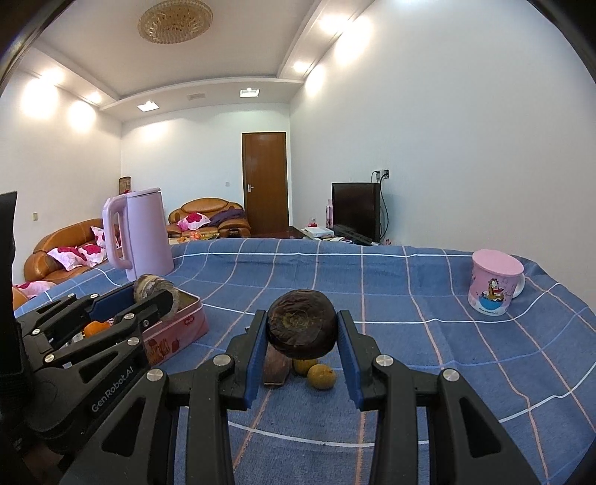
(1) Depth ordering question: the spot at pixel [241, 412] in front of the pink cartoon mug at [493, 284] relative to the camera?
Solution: Yes.
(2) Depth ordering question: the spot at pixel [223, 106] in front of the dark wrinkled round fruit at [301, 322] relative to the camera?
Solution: No.
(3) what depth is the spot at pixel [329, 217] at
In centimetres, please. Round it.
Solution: 250
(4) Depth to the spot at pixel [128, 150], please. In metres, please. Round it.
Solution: 3.25
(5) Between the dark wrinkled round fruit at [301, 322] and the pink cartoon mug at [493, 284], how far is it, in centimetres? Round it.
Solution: 33
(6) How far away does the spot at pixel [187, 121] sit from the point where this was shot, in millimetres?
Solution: 3494
